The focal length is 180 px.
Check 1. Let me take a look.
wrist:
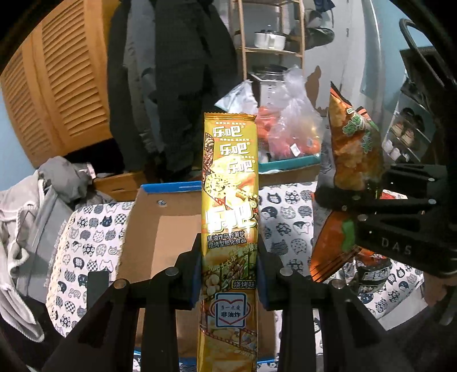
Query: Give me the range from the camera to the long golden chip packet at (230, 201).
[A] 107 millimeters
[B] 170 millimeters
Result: [A] 107 millimeters
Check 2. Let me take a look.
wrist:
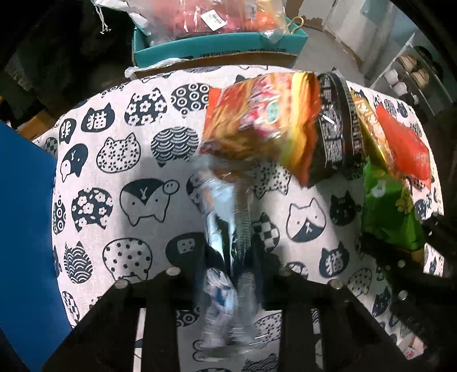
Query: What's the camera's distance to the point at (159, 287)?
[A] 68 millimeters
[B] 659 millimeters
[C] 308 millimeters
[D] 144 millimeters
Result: [A] 68 millimeters
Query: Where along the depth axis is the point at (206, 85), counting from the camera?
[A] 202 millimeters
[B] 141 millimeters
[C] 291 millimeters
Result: [B] 141 millimeters
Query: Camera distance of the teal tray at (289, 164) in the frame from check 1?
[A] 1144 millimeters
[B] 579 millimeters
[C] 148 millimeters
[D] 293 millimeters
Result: [B] 579 millimeters
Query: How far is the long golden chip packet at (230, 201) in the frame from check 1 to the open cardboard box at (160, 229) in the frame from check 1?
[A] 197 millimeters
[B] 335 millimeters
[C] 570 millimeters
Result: [B] 335 millimeters
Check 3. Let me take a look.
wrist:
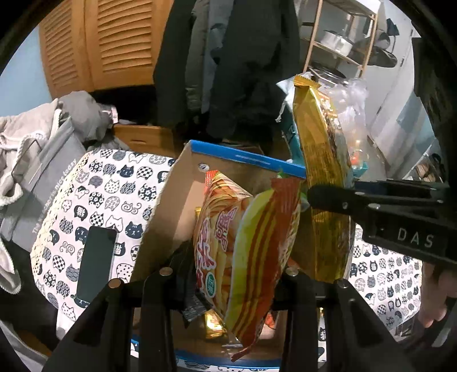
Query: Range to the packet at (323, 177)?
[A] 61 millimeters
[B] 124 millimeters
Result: [B] 124 millimeters
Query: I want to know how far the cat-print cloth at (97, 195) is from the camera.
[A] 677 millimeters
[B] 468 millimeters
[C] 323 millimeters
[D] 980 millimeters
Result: [C] 323 millimeters
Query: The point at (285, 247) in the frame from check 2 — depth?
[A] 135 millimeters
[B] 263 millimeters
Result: [A] 135 millimeters
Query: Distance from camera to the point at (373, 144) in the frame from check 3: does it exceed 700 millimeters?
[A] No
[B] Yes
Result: [B] Yes
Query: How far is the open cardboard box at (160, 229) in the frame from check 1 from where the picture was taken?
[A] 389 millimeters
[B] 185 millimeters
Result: [A] 389 millimeters
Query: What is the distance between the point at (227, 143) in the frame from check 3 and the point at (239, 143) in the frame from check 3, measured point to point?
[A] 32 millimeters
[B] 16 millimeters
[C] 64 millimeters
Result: [C] 64 millimeters
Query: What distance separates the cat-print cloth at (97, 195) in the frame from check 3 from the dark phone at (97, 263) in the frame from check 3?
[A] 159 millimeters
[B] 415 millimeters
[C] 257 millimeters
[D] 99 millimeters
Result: [A] 159 millimeters
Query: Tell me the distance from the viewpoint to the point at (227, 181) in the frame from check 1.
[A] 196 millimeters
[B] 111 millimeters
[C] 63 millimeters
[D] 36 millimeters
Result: [B] 111 millimeters
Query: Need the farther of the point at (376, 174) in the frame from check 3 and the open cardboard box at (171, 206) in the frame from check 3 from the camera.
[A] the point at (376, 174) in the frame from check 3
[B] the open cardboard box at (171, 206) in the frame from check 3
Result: [A] the point at (376, 174) in the frame from check 3
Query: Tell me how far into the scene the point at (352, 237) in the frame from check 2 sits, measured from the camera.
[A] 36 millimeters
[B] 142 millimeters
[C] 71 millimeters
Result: [B] 142 millimeters
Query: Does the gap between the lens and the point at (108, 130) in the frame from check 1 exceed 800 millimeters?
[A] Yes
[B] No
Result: [B] No
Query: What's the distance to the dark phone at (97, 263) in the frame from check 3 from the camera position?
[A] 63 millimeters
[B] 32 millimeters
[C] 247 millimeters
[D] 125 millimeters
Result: [C] 247 millimeters
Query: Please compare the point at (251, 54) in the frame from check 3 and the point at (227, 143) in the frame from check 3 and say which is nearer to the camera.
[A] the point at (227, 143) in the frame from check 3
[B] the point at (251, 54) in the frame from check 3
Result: [B] the point at (251, 54) in the frame from check 3
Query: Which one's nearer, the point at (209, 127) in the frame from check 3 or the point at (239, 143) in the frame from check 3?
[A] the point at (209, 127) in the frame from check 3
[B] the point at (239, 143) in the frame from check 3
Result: [A] the point at (209, 127) in the frame from check 3
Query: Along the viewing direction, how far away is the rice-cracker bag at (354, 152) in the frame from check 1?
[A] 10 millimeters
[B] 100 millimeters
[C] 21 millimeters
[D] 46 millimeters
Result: [B] 100 millimeters
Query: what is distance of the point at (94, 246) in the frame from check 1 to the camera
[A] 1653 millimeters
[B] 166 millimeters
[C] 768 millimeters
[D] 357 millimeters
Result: [D] 357 millimeters
